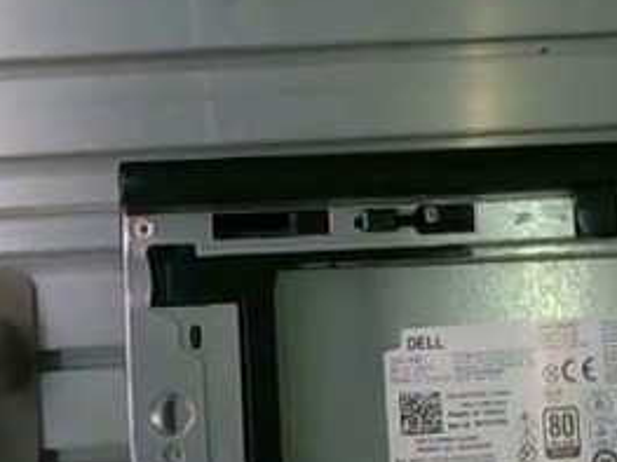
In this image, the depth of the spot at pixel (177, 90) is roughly 38.1 cm.
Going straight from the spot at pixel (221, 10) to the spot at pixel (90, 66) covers 5.9 cm.
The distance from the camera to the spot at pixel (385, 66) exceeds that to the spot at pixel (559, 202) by 17.3 cm.
